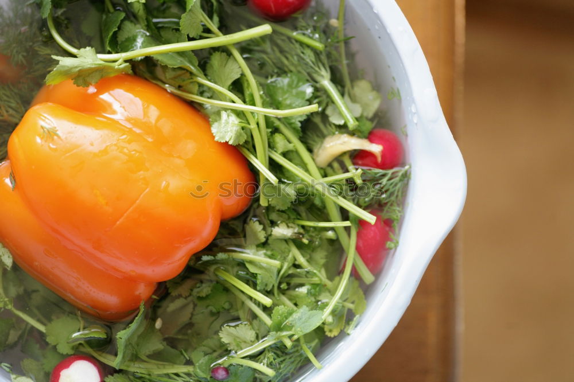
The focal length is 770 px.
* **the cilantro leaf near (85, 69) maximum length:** 2.9 cm
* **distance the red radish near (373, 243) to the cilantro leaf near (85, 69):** 12.7 cm
